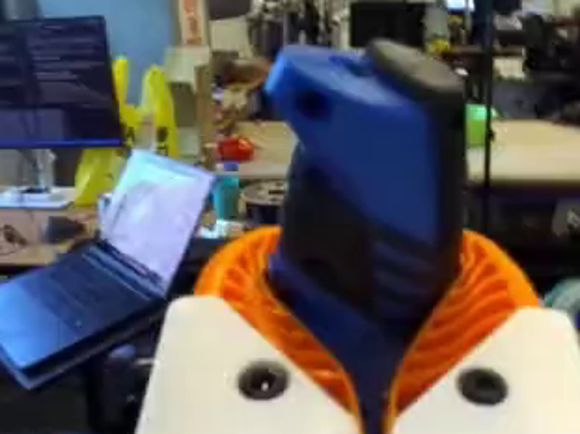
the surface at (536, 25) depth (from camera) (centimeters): 726.7
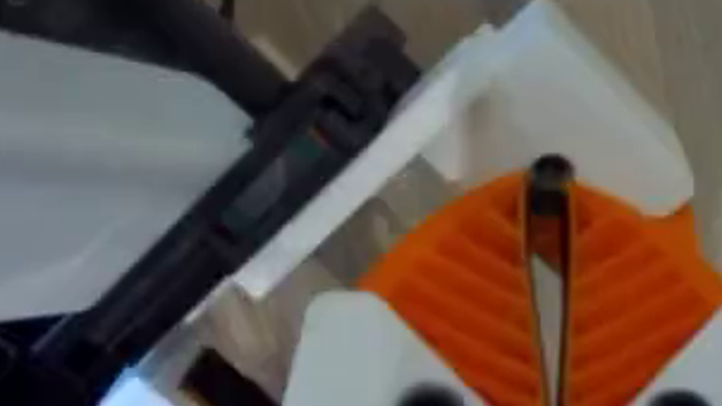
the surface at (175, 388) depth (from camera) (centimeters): 24.4
